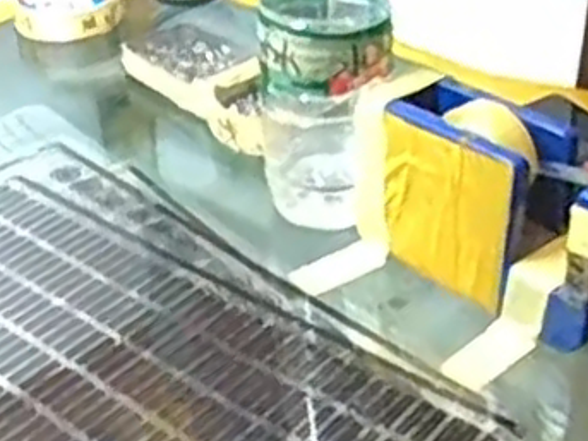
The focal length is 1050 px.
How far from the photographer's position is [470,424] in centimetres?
43.1

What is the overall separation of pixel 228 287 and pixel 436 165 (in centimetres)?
11.5

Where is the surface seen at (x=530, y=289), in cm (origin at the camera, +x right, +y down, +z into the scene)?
(10.1, 2.9, 46.3)

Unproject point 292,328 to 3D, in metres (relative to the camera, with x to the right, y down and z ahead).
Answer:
(-0.001, 0.049, 0.480)

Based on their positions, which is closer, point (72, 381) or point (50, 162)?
point (72, 381)

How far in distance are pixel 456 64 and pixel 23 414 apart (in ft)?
1.339

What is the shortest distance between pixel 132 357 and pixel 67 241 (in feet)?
0.336

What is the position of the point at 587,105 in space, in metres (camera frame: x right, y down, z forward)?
(0.169, -0.067, 0.624)

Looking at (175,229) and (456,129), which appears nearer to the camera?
(456,129)

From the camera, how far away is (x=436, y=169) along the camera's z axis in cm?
47.9

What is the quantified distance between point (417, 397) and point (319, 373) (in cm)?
4.2

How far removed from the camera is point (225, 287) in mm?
510

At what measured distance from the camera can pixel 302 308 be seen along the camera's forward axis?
0.498 m

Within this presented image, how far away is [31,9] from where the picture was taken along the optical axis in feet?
2.544

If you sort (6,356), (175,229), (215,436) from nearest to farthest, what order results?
(215,436)
(6,356)
(175,229)

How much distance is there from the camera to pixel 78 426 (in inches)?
17.04

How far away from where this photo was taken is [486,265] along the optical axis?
0.481 metres

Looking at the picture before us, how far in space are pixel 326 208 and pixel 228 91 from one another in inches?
5.01

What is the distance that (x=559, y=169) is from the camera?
45.2 cm

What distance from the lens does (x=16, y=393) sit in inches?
17.64

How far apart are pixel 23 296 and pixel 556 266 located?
9.73 inches

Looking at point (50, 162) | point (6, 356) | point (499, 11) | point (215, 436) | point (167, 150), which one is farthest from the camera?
point (167, 150)

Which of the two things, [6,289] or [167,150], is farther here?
[167,150]
